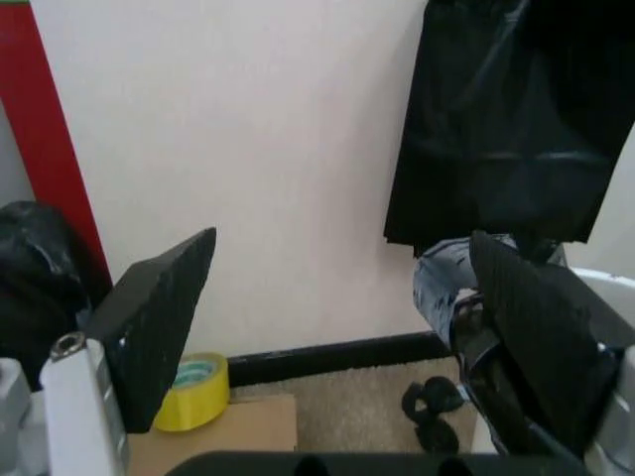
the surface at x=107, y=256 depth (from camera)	484 millimetres
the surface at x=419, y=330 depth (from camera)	627 millimetres
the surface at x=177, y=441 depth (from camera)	460 millimetres
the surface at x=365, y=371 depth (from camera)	625 millimetres
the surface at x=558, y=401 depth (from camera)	83 millimetres
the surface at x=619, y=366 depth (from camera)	71 millimetres
